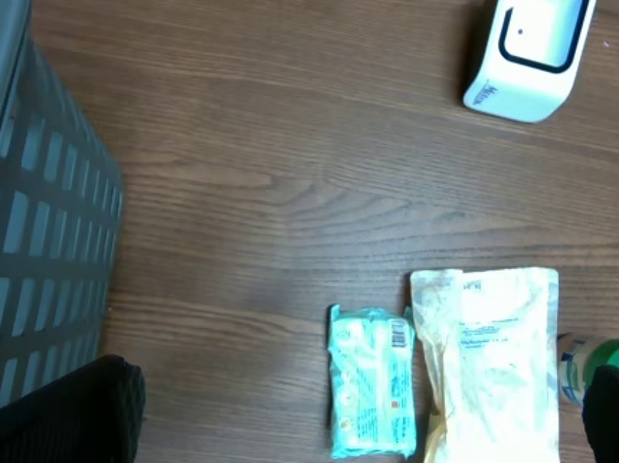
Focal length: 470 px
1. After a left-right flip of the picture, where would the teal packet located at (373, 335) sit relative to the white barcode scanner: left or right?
right
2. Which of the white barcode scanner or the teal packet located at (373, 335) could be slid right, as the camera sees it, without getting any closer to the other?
the white barcode scanner
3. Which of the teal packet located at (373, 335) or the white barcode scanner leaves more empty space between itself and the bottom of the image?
the white barcode scanner
